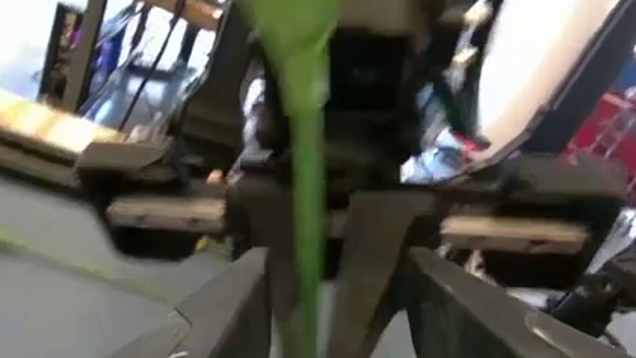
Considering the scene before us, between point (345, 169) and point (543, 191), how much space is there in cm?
6.4

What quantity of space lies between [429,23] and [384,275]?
0.242ft

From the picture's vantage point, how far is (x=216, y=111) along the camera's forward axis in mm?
513

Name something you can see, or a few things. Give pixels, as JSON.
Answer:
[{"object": "stem", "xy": [311, 287]}]

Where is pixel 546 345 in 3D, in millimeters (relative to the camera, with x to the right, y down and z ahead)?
(30, 22, 64)

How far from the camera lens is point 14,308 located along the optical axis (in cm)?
37.9

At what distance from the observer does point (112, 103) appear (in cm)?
237.0

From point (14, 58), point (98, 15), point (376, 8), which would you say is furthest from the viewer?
point (14, 58)

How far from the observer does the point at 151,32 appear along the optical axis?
9.384 ft

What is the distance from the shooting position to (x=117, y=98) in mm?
2436

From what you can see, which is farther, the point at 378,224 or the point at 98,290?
the point at 98,290

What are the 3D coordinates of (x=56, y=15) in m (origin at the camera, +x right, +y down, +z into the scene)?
(-1.180, -0.737, 2.149)

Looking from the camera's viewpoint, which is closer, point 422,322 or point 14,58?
point 422,322

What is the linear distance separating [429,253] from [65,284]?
413mm

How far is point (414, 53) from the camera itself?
148 mm

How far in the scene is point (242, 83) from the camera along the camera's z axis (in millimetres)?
512

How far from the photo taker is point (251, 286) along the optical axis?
0.083 metres

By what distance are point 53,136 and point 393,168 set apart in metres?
0.562
